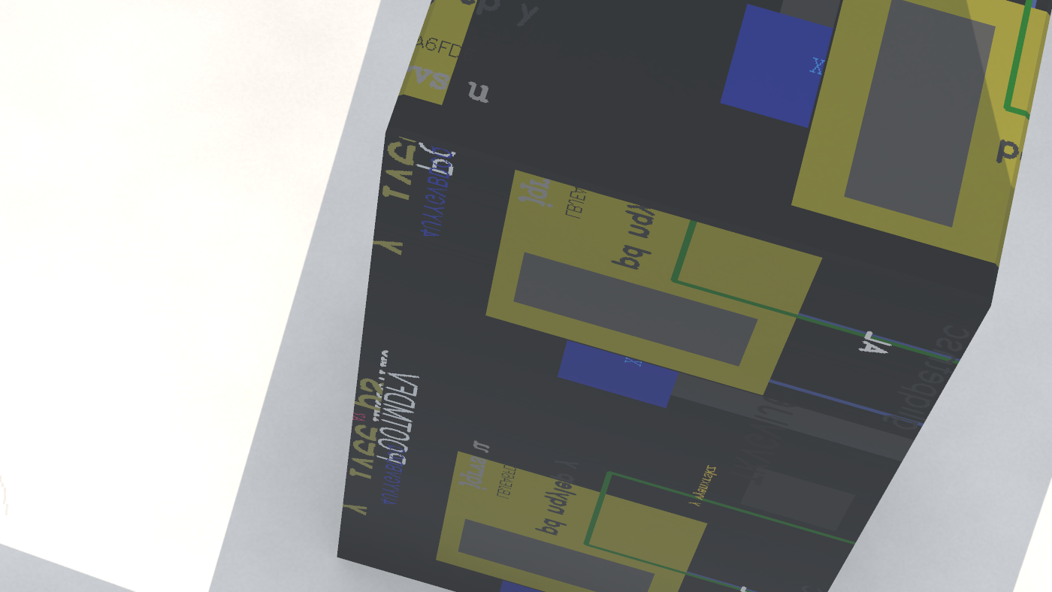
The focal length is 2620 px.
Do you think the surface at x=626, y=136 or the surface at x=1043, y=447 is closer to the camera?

Closer: the surface at x=626, y=136

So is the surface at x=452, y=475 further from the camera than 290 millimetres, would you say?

Yes

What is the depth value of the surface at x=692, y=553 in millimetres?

Close to 480 millimetres.

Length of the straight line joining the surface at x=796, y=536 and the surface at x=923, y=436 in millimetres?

That's roughly 100 millimetres.

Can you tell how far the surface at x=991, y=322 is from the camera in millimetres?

Somewhere near 569 millimetres.

